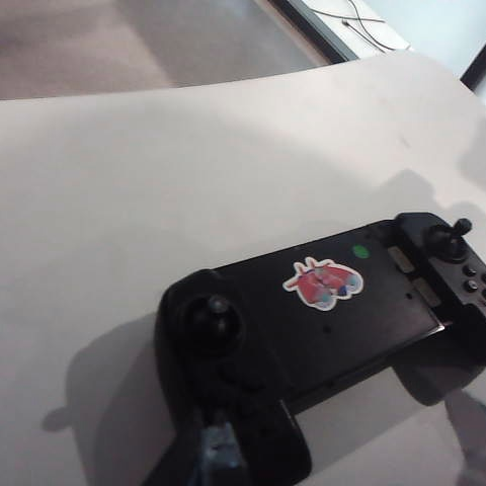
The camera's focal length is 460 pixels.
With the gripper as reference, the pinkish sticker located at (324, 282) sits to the right.
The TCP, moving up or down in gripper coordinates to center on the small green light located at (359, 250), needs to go 6.5 centimeters down.
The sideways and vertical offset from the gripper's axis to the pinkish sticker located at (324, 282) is 5.0 centimeters right and 6.9 centimeters down.
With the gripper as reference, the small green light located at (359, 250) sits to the right.
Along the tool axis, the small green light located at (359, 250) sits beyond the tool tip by 18.9 centimeters.
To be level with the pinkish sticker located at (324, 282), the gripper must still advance 15.7 centimeters.
